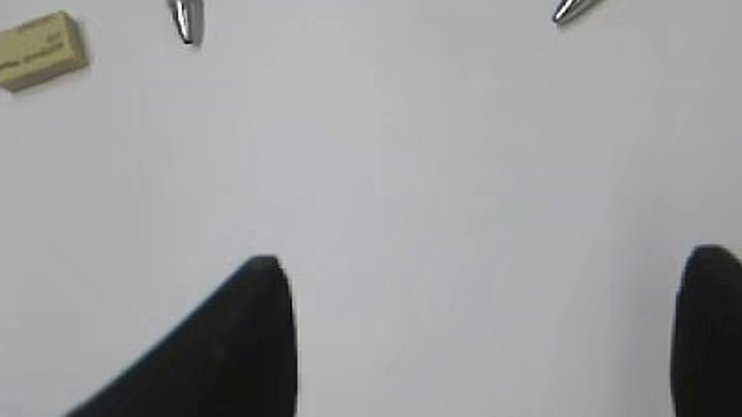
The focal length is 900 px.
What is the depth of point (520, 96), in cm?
34.6
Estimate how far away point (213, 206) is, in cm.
34.2
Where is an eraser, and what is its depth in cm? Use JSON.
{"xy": [37, 48], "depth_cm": 34.9}
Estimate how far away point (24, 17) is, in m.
0.36
